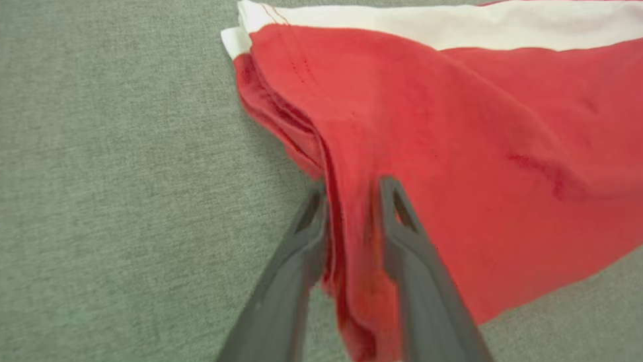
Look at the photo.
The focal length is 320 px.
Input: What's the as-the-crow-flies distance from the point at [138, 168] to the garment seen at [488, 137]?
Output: 16.2 cm
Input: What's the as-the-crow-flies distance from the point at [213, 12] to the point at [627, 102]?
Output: 25.3 cm
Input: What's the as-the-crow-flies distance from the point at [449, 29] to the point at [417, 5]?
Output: 3.9 cm
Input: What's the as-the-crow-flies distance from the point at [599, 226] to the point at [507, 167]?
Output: 6.3 cm
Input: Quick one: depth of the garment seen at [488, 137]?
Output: 15.3 cm
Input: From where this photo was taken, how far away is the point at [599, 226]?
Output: 15.4 cm
